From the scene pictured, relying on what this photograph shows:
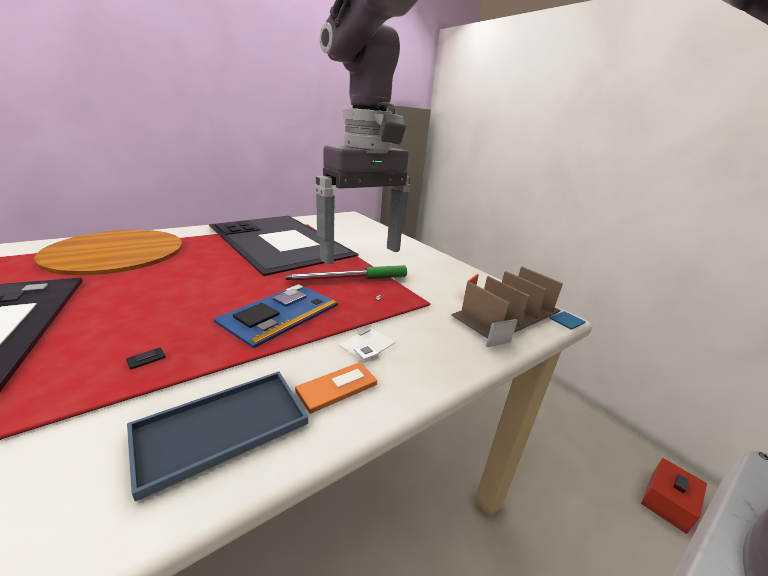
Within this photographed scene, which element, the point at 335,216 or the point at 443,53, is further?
the point at 443,53

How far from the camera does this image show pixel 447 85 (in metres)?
1.935

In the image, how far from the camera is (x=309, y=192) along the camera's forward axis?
72.58 inches

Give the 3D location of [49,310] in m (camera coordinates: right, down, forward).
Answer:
(-0.633, 0.043, 0.645)

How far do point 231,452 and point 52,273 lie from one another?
74.1 centimetres

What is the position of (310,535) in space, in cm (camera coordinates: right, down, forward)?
(-22.0, 74.2, 102.2)

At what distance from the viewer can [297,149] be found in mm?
1714

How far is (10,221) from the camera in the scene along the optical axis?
4.030ft

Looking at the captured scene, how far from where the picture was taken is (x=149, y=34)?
1.242m

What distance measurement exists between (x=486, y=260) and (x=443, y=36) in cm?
126.5

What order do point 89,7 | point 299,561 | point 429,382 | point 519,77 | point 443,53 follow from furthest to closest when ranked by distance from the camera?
point 443,53, point 519,77, point 89,7, point 299,561, point 429,382

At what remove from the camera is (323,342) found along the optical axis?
25.76 inches

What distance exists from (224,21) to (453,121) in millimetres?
1197

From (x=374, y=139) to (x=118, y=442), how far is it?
0.502 meters

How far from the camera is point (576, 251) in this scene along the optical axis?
5.063 ft

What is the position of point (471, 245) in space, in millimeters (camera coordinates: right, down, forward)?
(521, -253, 2029)

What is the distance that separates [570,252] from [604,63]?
746mm

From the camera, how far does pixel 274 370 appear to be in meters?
0.574

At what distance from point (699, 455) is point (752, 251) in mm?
801

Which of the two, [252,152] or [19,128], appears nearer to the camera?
[19,128]

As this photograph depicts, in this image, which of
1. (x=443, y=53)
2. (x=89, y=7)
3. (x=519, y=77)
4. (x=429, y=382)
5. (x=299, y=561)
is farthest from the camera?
(x=443, y=53)

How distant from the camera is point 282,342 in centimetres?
63.1

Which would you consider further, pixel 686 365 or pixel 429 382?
pixel 686 365
